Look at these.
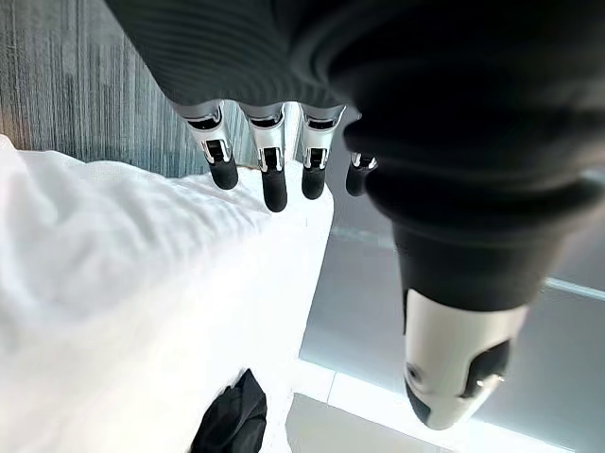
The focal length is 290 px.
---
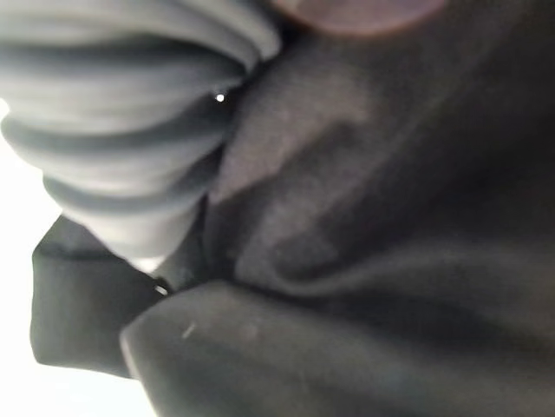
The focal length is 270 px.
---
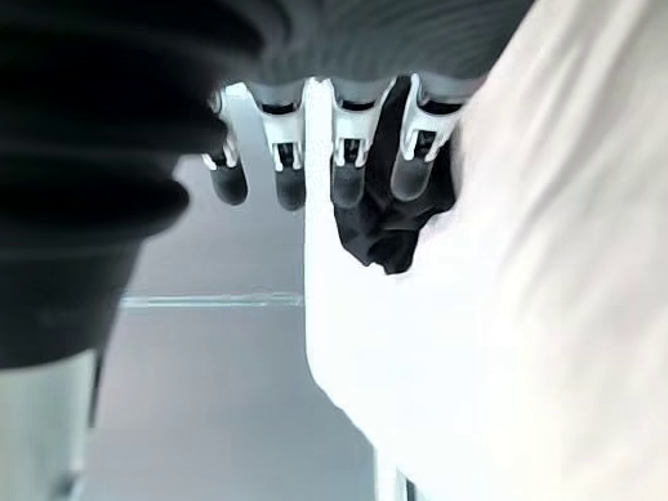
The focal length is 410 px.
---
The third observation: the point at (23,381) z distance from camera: 2.3in.
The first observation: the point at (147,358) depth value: 9.4in.
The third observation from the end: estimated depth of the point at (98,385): 7.9in.
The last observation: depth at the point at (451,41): 3.3in.
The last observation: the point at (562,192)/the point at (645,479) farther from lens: The point at (562,192).
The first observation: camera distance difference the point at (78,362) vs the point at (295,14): 5.2in.
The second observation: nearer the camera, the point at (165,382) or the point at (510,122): The point at (510,122).
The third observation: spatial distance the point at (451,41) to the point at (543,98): 5.9in.
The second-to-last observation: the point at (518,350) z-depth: 2.9in.
